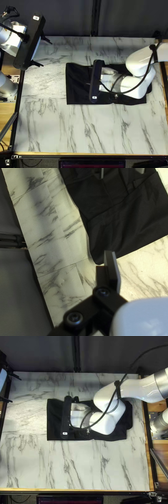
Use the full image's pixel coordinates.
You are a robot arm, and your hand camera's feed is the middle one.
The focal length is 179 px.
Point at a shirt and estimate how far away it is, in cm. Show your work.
Location: (135, 218)
Edge pixels: (80, 214), (162, 183)
Size in pixels = √((162 - 80)² + (214 - 183)²) = 88 px
Actual size ≈ 26.0 cm
Depth = focal length × actual size / size in pixels = 179 × 26.0 / 88 = 52.9 cm
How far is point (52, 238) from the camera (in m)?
0.631
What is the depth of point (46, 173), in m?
0.632
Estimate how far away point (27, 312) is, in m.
0.567
